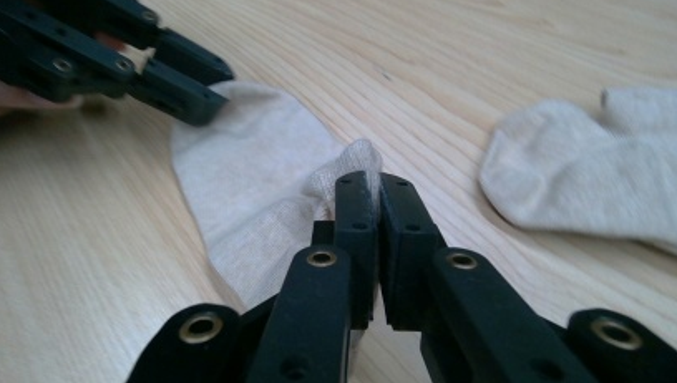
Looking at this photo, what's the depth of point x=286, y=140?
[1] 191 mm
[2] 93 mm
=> [1] 191 mm
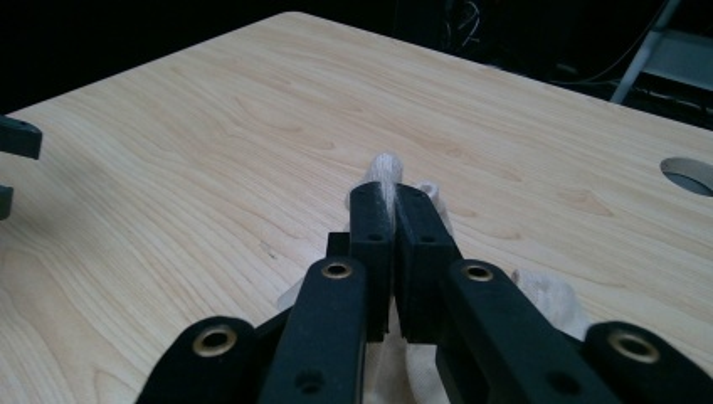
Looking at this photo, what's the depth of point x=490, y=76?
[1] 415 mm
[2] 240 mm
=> [1] 415 mm
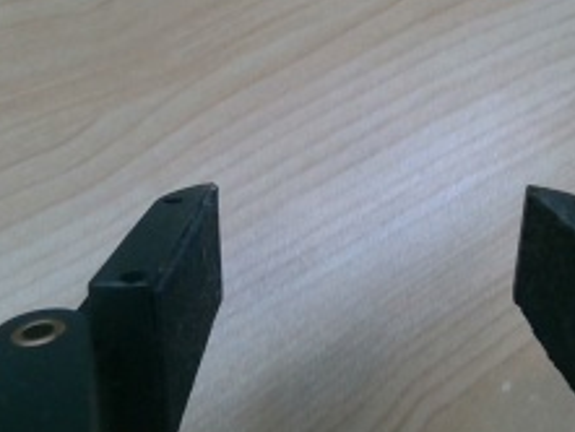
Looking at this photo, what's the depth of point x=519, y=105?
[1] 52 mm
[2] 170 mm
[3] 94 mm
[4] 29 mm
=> [2] 170 mm
